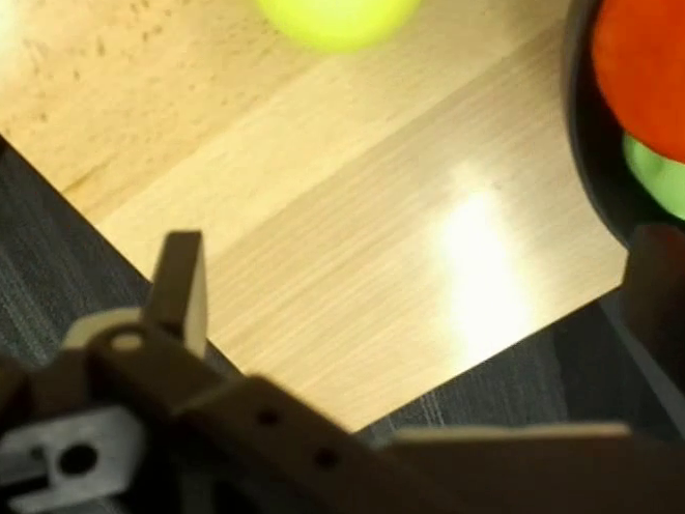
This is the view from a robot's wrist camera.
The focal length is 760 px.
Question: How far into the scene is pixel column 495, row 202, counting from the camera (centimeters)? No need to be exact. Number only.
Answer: 33

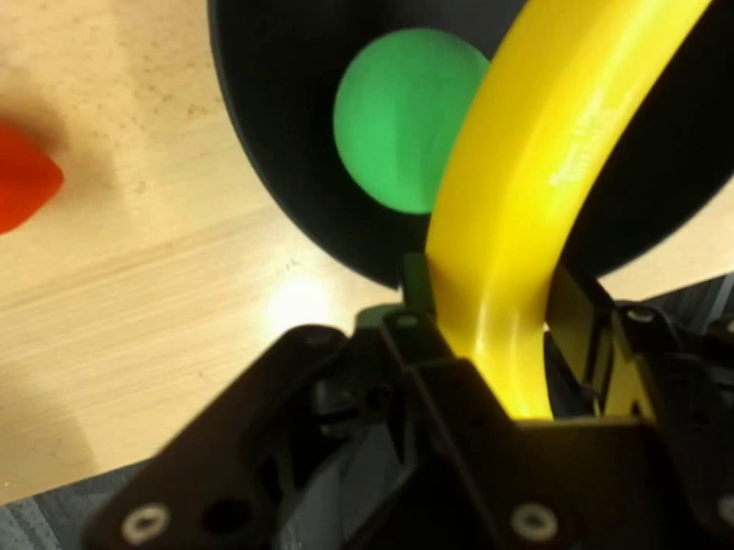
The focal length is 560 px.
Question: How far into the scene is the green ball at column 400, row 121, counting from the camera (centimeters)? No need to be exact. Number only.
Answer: 17

